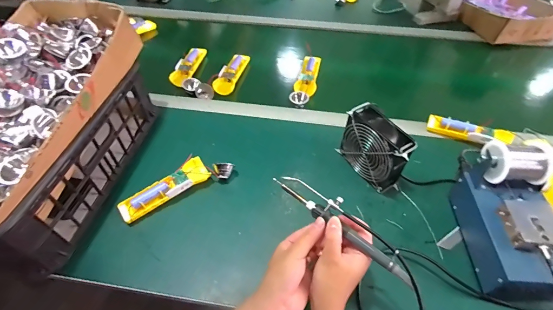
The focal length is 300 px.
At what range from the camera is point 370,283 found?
46.2 cm

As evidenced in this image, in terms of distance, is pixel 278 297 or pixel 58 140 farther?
pixel 58 140

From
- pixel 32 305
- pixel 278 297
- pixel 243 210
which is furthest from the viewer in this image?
pixel 32 305

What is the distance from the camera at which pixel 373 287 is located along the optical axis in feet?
1.506

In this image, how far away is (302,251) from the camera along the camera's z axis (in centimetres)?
37.3

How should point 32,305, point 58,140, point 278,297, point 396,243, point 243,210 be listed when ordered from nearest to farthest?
point 278,297, point 58,140, point 396,243, point 243,210, point 32,305

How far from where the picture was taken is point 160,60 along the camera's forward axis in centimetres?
146.4

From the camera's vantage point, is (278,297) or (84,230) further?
(84,230)

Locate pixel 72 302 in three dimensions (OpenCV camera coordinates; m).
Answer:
(-0.699, 0.506, 1.043)

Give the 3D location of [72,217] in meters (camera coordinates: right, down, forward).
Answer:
(-0.338, 0.104, 0.506)

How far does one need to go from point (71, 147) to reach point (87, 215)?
130 millimetres

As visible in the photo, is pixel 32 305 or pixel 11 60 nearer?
pixel 11 60

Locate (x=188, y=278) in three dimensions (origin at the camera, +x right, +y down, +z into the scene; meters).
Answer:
(-0.149, 0.209, 0.514)

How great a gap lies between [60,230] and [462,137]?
0.760m

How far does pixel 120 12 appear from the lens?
1.761 feet

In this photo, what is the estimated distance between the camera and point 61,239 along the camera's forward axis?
0.489 m

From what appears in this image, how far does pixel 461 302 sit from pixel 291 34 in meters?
1.196

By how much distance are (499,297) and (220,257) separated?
425mm

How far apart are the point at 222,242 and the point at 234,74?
43.1cm

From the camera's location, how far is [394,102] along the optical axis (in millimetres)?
1188

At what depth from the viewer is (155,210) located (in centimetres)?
53.7

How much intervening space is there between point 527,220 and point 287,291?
0.351 m

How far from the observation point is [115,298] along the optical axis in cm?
108.4
